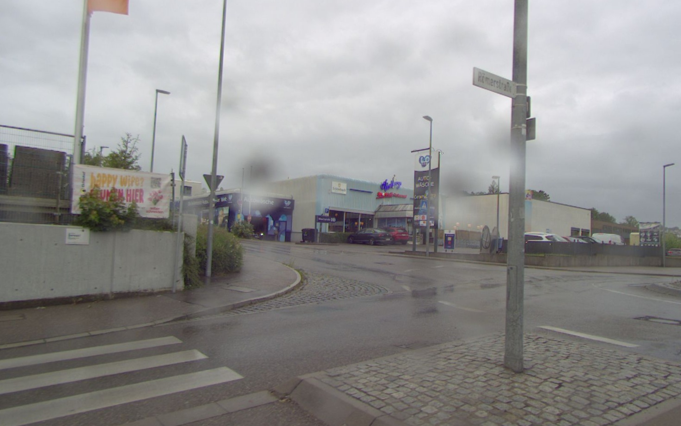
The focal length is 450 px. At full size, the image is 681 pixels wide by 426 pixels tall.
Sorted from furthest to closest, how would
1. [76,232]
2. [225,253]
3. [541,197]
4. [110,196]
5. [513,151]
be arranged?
[541,197], [225,253], [110,196], [76,232], [513,151]

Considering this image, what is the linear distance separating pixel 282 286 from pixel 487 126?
26.2 ft

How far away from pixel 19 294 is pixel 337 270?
9054mm

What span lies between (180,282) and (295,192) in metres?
35.8

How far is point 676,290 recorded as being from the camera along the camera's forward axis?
13.4 meters

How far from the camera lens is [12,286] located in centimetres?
815

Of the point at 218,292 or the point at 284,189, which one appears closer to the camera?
the point at 218,292

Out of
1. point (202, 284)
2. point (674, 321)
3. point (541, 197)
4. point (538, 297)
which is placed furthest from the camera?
point (541, 197)

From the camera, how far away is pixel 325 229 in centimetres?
4203

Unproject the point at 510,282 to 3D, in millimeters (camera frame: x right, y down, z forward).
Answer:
(1541, 608, 4206)

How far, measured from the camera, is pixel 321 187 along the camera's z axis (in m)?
42.9

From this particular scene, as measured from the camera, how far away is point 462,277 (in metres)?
15.6

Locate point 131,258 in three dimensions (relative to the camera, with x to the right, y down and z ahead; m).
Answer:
(-4.44, 0.93, 9.50)

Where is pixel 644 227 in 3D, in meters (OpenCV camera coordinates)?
(26.21, 1.15, 40.42)

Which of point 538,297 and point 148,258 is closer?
point 148,258

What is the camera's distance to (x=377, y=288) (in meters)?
11.6

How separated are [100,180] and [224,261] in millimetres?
4371

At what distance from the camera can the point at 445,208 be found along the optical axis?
61.5 m

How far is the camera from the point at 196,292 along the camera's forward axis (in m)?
10.6

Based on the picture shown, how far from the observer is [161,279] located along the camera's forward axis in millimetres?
9863

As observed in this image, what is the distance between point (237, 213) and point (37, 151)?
27069mm

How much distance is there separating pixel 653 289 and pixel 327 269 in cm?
986
